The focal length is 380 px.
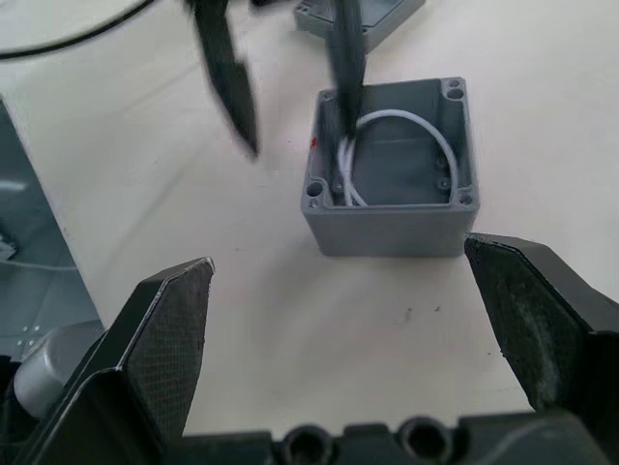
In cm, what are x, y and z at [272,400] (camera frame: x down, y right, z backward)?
(7.2, -1.8, -16.4)

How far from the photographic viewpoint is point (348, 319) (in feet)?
0.575

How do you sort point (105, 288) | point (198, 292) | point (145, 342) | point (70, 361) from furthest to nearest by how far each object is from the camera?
point (70, 361)
point (105, 288)
point (198, 292)
point (145, 342)

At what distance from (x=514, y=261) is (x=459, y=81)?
0.124m

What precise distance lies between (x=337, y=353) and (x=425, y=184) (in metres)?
0.094

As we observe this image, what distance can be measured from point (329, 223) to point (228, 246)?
0.235ft

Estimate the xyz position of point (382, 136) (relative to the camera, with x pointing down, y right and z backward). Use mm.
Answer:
(-53, 38, -206)

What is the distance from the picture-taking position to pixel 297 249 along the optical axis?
0.654ft

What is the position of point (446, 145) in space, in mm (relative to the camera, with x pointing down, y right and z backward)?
(-43, 65, -182)

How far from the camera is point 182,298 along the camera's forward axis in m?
0.082

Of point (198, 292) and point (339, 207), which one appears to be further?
point (339, 207)

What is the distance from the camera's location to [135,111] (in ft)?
0.941

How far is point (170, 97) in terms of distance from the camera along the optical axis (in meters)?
0.286

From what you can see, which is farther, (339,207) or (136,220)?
(136,220)

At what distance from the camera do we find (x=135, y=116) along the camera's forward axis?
0.932 feet

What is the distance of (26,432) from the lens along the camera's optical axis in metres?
0.331

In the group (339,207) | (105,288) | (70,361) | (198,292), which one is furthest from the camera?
(70,361)

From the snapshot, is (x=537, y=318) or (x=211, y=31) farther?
(x=211, y=31)

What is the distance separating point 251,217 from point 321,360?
0.089 m

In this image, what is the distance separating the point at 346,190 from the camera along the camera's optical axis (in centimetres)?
18.4

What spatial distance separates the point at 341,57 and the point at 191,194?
122mm

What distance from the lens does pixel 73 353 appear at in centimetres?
34.1

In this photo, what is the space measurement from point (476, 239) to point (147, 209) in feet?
0.654
